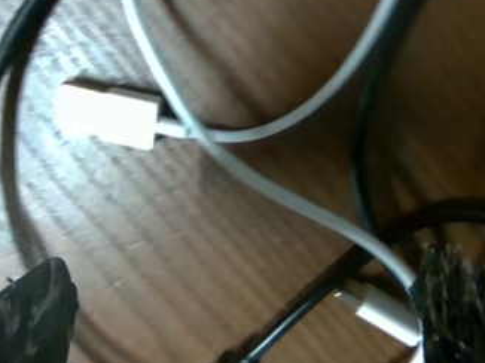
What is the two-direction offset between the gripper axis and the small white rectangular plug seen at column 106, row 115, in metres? Left by 0.033 meters, up by 0.022 meters.
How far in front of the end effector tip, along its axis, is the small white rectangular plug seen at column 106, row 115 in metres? 0.043 meters.
